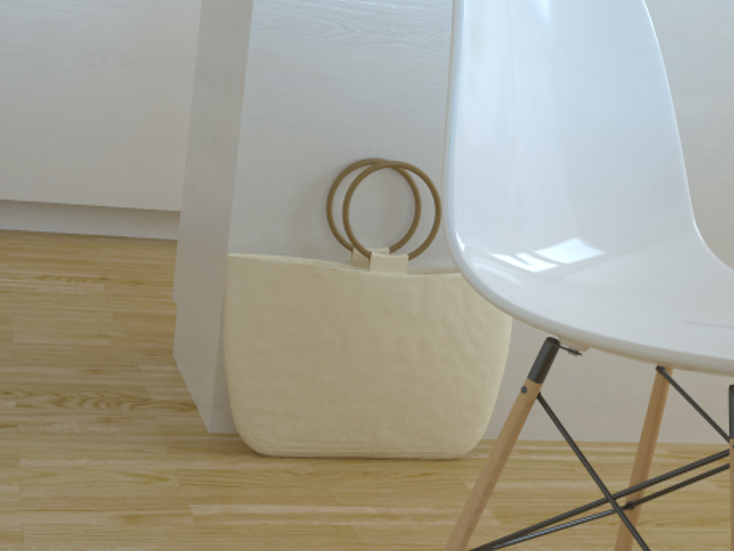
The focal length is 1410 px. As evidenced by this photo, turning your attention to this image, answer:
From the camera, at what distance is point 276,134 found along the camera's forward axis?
7.74ft

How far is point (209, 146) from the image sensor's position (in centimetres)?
264

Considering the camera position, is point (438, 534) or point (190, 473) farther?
point (190, 473)

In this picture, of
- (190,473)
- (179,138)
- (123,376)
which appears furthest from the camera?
(179,138)

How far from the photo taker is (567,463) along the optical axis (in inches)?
97.3

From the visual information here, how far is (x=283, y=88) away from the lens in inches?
92.3

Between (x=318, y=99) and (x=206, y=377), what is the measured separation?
52 cm

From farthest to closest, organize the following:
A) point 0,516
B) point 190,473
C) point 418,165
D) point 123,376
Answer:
point 123,376 > point 418,165 > point 190,473 > point 0,516

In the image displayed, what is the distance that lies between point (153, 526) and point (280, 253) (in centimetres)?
57

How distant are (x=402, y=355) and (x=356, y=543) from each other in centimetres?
41

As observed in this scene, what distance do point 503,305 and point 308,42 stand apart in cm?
115

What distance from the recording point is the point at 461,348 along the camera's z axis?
93.3 inches

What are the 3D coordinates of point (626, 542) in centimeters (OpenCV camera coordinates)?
(30, 30, 167)

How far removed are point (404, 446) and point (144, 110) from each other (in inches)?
78.2

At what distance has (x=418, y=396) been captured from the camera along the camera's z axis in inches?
93.0

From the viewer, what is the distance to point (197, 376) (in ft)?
8.52

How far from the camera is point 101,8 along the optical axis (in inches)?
157

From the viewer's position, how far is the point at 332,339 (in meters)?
2.30

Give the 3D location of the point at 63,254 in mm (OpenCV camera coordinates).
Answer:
(-818, -59, 3850)

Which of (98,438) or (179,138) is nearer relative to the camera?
(98,438)

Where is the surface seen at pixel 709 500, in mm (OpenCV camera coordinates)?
(560, 365, 2354)

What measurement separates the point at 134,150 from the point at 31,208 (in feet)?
1.15

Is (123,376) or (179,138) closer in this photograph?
(123,376)
